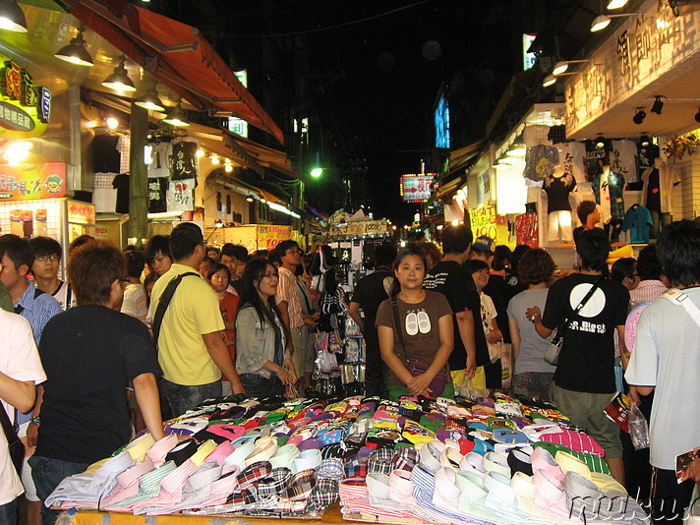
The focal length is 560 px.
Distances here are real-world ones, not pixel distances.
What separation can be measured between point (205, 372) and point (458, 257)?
8.69ft

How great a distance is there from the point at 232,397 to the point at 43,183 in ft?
16.1

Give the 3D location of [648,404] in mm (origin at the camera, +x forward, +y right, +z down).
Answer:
(4642, 2497, 1189)

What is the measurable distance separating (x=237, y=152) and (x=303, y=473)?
9.56 m

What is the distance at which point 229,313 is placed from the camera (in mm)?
6201

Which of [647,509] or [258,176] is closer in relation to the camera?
[647,509]

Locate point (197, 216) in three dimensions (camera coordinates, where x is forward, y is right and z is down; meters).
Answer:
(11.56, -3.16, -0.95)

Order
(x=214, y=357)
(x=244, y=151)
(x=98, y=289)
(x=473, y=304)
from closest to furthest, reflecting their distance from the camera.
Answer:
(x=98, y=289), (x=214, y=357), (x=473, y=304), (x=244, y=151)

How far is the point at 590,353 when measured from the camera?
4.38m

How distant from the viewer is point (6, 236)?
4.14 metres

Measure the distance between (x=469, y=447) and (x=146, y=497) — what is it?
1485 millimetres

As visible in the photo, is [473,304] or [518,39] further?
[518,39]

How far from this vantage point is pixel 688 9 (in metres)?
5.04

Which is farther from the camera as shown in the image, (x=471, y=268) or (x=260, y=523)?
(x=471, y=268)

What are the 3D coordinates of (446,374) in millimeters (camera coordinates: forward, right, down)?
(4689, 817, 941)

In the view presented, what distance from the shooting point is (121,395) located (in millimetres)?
3109

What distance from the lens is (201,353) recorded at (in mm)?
4376

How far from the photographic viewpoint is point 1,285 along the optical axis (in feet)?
11.6

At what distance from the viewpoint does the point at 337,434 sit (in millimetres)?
2838

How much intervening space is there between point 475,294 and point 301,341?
10.5 feet

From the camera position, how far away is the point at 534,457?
240 centimetres

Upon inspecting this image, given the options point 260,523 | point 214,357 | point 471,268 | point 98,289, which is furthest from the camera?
point 471,268

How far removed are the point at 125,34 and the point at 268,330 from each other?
364 centimetres
